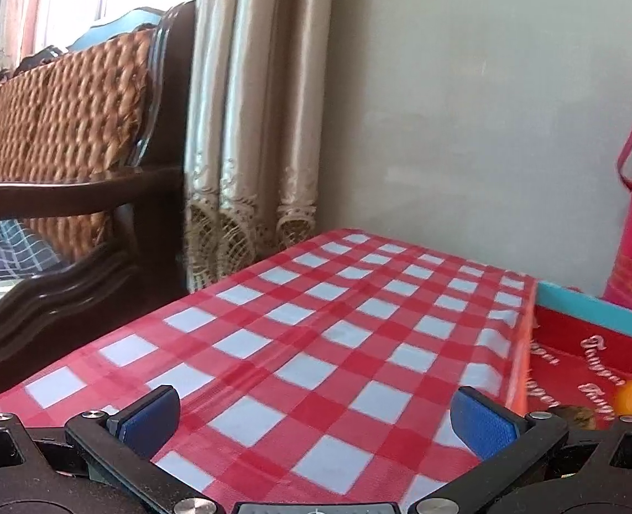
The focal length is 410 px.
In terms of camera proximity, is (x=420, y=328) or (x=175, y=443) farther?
(x=420, y=328)

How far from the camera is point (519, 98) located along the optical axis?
0.505 m

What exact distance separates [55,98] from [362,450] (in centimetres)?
102.2

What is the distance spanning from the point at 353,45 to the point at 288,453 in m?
0.609

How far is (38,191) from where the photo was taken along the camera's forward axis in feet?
1.439

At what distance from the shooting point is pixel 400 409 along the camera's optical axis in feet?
0.783

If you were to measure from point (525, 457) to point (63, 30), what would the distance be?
5.609 feet

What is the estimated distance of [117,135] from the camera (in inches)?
25.88

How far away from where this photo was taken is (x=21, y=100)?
920mm

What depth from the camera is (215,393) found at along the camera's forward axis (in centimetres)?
23.7

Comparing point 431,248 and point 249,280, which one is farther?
point 431,248

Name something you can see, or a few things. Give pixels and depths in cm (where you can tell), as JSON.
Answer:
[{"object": "shallow red box", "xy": [587, 351], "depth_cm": 30.5}, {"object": "wooden armchair", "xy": [41, 218]}, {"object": "bench", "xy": [142, 226], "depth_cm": 64.9}]

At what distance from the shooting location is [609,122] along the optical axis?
1.460 ft

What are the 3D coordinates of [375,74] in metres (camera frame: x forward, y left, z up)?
(0.602, -0.093, 0.288)

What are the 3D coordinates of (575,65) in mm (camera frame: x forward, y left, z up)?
(450, -361, 278)

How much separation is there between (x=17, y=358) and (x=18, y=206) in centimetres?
21.9

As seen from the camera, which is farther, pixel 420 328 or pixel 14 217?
pixel 14 217

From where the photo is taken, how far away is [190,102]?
2.015 feet
